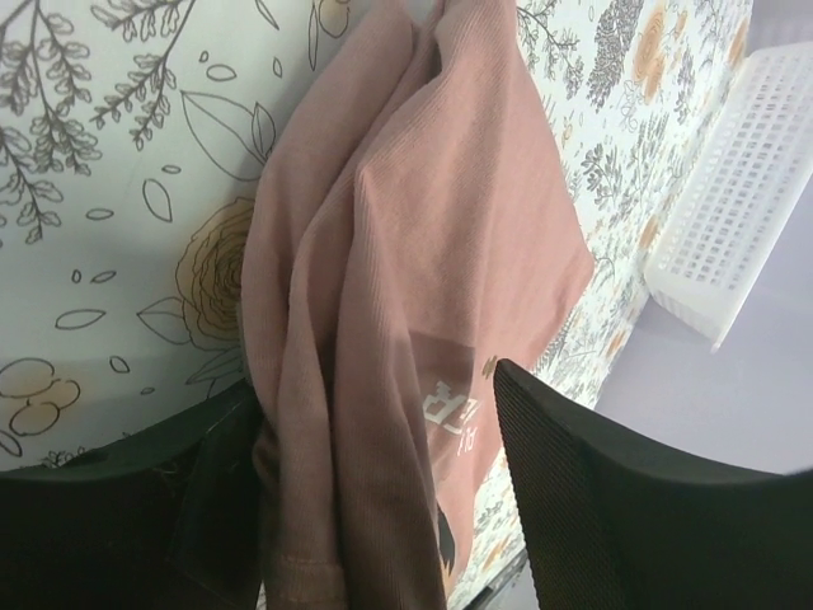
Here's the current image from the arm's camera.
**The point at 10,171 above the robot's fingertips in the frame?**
Yes.

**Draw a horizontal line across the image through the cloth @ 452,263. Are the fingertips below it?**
Yes.

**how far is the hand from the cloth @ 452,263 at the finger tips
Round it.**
4 centimetres.

